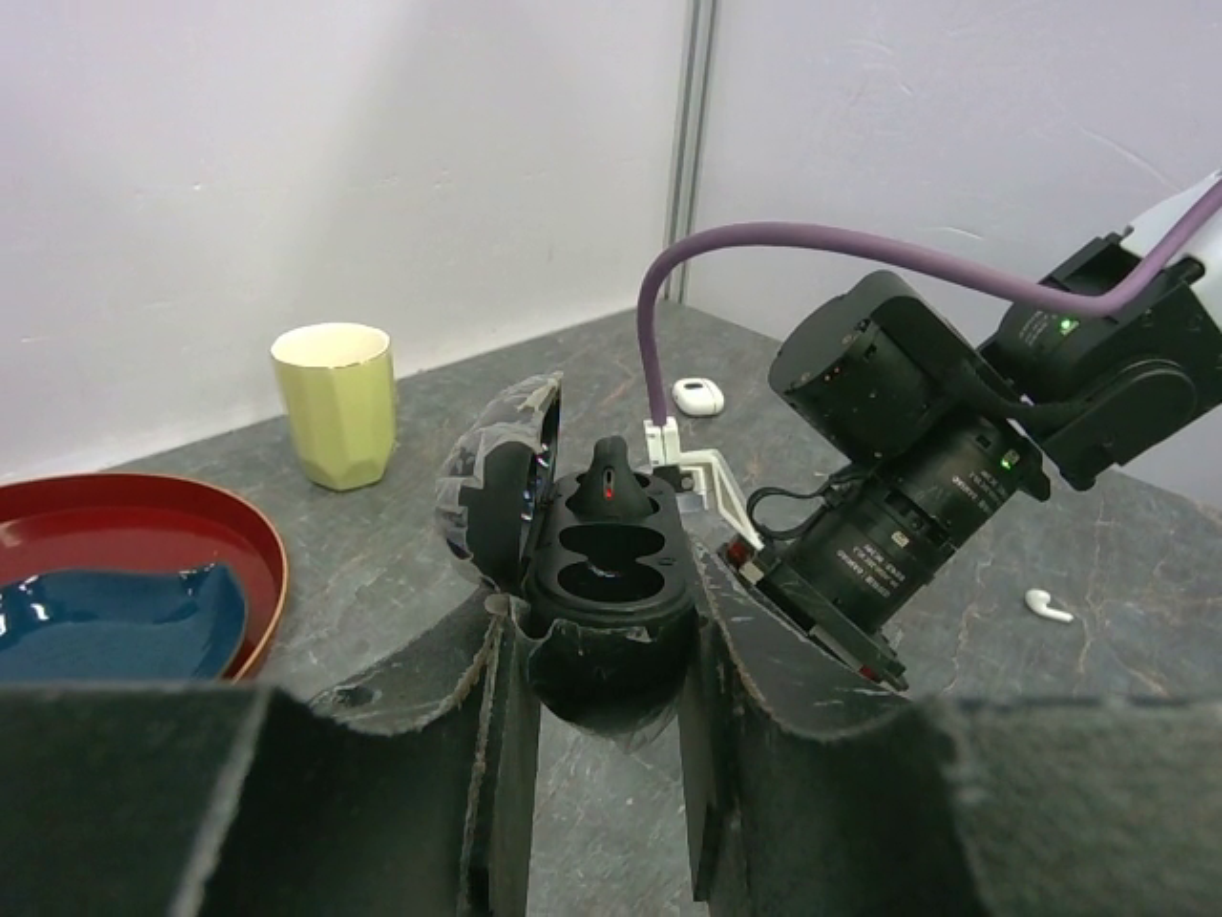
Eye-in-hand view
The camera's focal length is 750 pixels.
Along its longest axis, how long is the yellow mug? 129 mm.
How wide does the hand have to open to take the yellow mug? 76 mm.
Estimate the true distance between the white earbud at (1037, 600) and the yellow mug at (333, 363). 531 mm.
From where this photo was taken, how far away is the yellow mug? 547 mm.
